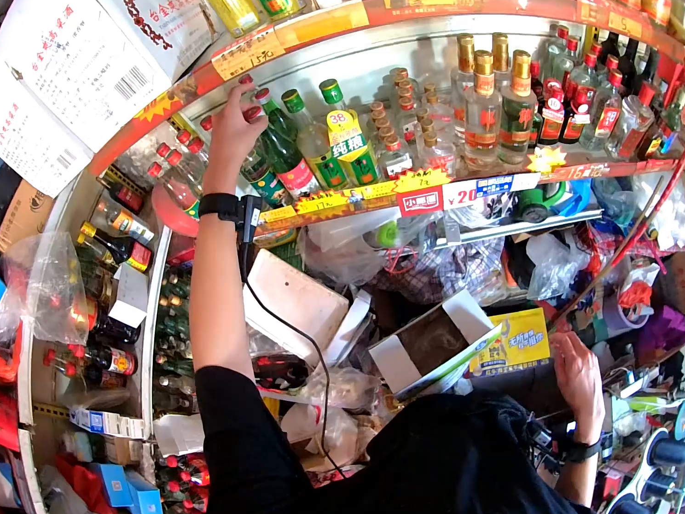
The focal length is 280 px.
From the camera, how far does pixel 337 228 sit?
739 mm

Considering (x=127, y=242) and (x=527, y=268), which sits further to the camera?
(x=527, y=268)

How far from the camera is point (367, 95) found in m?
0.69

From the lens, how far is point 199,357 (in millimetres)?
297

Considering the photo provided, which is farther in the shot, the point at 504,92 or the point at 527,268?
the point at 527,268

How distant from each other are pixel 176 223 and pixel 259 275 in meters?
0.36

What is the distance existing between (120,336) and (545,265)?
140.6 centimetres

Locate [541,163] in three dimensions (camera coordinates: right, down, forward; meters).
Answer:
(0.421, -0.203, 0.469)

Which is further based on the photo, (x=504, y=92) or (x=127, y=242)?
(x=127, y=242)

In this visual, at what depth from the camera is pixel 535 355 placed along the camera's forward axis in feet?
3.52

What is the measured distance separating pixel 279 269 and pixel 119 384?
63.9 cm

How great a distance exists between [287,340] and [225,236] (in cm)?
59.6

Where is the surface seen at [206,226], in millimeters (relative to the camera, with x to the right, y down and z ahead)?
(-173, -39, 331)

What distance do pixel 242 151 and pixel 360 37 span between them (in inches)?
17.90

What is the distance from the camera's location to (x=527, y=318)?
45.37 inches

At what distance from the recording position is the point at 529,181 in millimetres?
509

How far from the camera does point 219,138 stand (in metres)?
0.35

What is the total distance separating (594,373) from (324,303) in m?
0.69

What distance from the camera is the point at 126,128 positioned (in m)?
0.34

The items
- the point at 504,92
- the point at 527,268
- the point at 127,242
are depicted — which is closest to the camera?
the point at 504,92

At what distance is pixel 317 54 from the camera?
56.7 centimetres

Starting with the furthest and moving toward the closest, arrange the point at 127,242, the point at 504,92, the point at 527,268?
the point at 527,268 → the point at 127,242 → the point at 504,92

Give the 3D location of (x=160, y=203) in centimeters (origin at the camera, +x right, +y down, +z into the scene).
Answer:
(-63.4, -19.0, 83.0)
